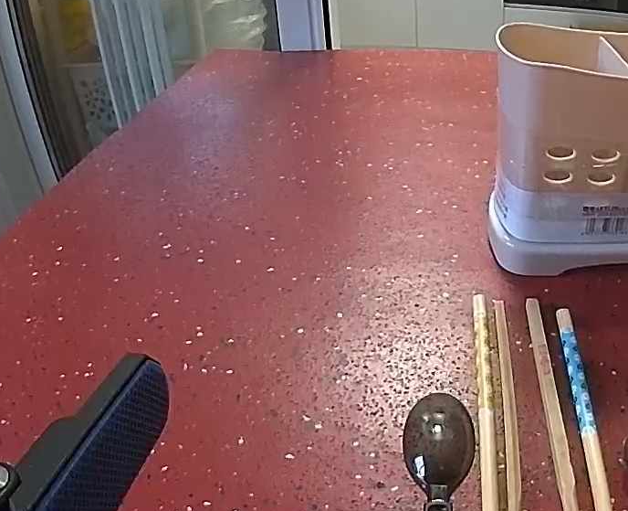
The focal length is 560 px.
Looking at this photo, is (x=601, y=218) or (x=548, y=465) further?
(x=601, y=218)

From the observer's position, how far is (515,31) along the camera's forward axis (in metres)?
0.289

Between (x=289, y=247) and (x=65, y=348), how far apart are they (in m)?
0.163

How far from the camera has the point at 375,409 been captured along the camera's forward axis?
0.267 m

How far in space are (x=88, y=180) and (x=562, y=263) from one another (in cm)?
40.8

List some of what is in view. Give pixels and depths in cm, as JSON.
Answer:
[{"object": "spoon", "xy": [438, 450], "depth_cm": 24.0}, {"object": "caddy", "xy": [623, 157], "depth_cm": 26.1}]

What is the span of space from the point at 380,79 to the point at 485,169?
0.225m

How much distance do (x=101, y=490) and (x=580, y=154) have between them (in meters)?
0.269

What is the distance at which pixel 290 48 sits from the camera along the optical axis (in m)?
0.751

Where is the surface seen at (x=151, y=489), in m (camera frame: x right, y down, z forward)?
(-0.079, 0.110, 0.244)

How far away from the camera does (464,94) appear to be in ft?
1.776

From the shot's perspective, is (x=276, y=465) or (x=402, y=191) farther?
(x=402, y=191)

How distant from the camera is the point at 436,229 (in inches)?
14.65

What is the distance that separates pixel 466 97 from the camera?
1.759 ft

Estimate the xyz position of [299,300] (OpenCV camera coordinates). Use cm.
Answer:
(-0.9, 2.7, 33.4)

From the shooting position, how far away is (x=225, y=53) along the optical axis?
741 millimetres

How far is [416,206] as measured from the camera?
0.397 meters

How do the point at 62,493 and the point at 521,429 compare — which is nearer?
the point at 62,493
